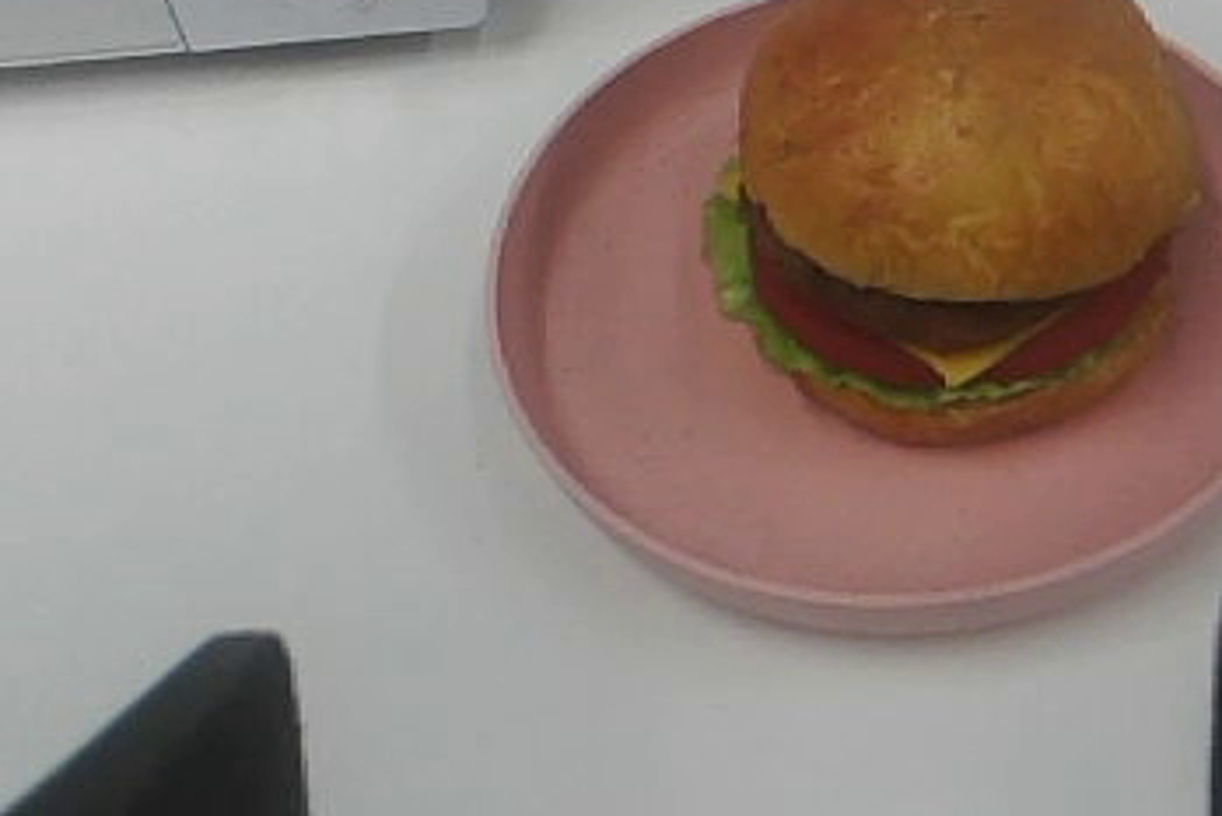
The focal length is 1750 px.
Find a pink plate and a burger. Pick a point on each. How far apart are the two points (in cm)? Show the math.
Pink plate: pixel (765, 499), depth: about 42.0 cm
Burger: pixel (950, 201), depth: about 36.9 cm
Gap in the image plane: about 7.9 cm
Depth gap = 42.0 - 36.9 = 5.1 cm
Distance = sqrt(gap in the image plane^2 + depth gap^2) = sqrt(7.9^2 + 5.1^2) = 9.4 cm
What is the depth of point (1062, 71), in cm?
37.3
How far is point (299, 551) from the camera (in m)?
0.428
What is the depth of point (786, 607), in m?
0.385
